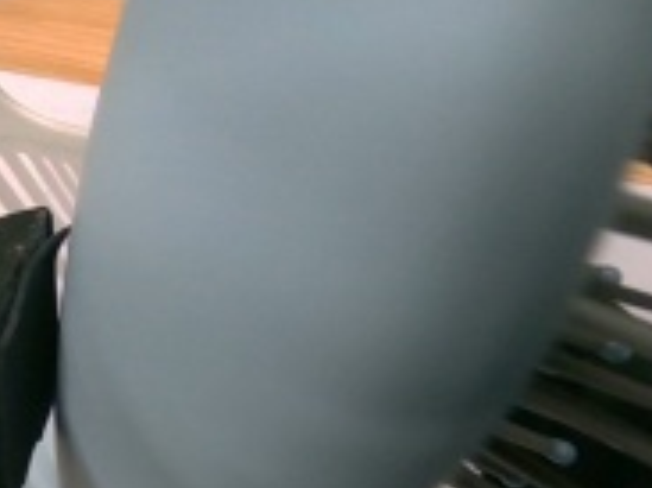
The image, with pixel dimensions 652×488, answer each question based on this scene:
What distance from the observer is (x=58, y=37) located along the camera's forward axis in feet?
1.178

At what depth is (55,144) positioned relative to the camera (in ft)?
0.580

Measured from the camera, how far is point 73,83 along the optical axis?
1.109ft

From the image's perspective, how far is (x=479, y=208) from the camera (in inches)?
2.10
